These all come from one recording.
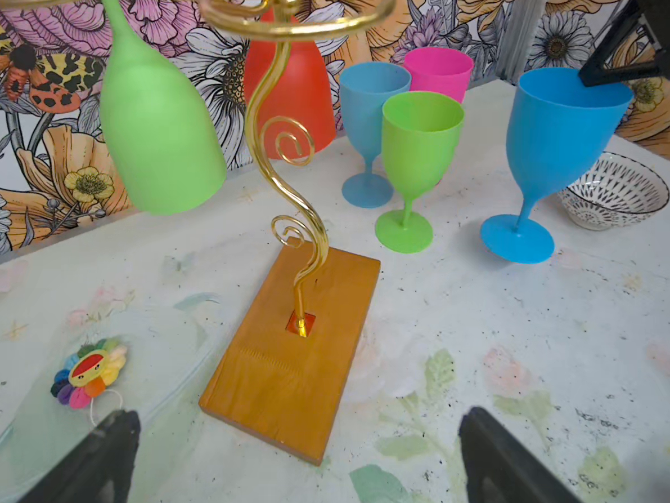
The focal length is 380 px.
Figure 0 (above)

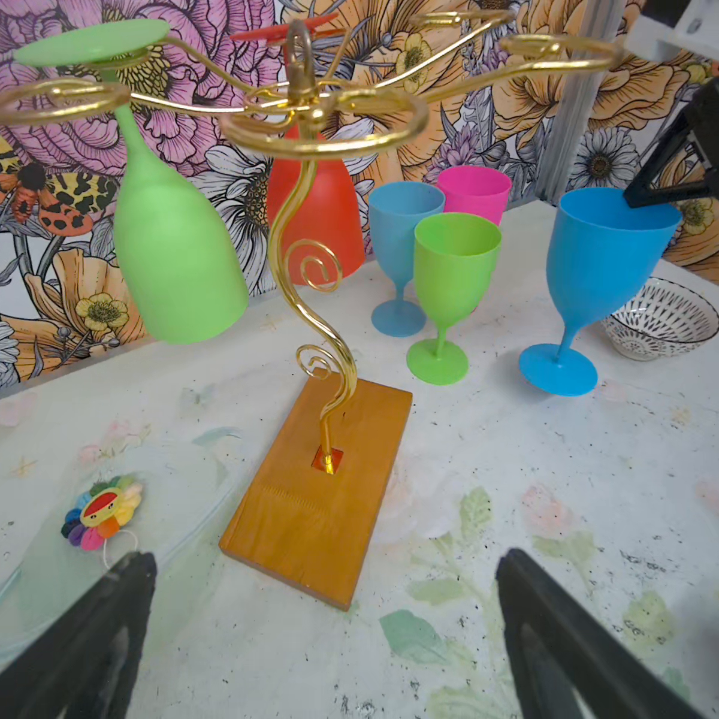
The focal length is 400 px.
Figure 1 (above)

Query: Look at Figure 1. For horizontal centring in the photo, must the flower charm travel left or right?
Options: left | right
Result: right
